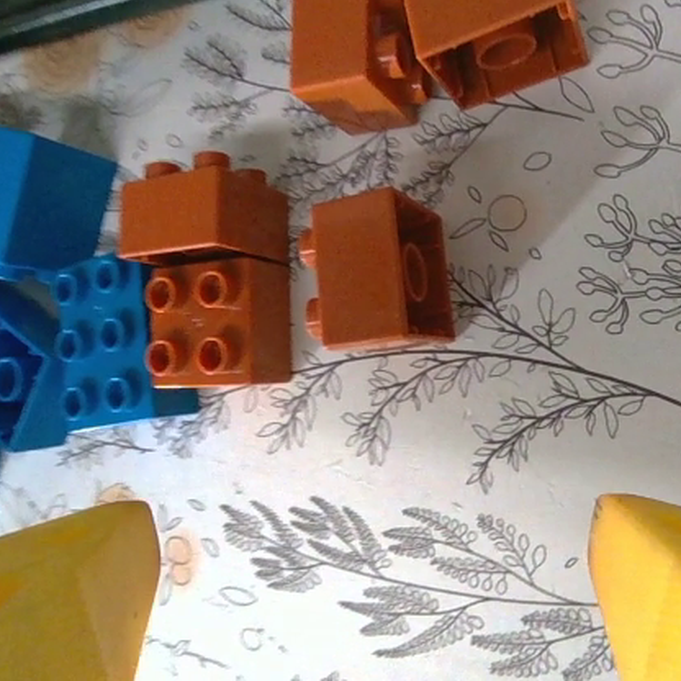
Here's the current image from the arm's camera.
Which of the blue brick seen at (102, 341) or the brown lego seen at (374, 246) would come nearer the other if slid rightward in the camera's view?
Answer:
the blue brick
If the arm slides the brown lego seen at (374, 246) to the left in the image, does that move it away from or toward the blue brick seen at (102, 341)?
Answer:
toward
To centre the orange brick seen at (203, 213), which direction would be productive to pan, left or right?
Answer:
left
